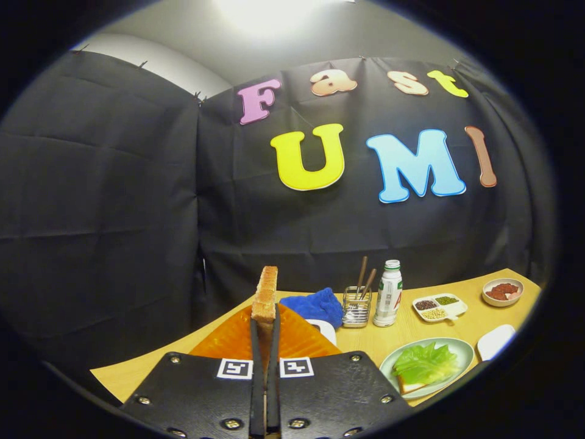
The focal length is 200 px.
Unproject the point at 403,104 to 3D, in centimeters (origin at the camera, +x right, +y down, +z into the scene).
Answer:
(49.4, -56.1, 61.2)

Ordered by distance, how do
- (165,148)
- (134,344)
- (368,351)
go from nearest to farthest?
1. (368,351)
2. (134,344)
3. (165,148)

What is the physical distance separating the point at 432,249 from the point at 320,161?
0.58m

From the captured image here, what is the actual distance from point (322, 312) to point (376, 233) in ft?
1.24

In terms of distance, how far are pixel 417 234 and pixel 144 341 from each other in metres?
1.22

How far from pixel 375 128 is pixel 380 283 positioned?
64.5 centimetres

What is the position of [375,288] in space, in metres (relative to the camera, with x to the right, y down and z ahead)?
(0.321, 0.288, 0.665)

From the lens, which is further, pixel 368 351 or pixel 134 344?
pixel 134 344

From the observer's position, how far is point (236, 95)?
2.984 ft

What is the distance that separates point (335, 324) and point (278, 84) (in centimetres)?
120.2

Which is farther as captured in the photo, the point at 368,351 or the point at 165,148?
the point at 165,148

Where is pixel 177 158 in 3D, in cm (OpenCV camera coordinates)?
(-56.6, -36.0, 83.8)

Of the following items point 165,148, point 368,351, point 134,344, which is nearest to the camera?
point 368,351

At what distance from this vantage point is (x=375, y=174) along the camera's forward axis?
26.75 inches

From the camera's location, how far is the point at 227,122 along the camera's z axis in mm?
918

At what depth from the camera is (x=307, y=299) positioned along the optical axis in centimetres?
53.2

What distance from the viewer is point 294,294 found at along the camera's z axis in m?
0.74

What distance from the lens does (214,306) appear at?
0.95m

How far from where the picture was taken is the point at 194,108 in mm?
924

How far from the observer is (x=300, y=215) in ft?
2.57

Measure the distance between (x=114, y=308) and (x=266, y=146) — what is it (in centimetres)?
103.0

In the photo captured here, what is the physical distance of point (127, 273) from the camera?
21.90 inches
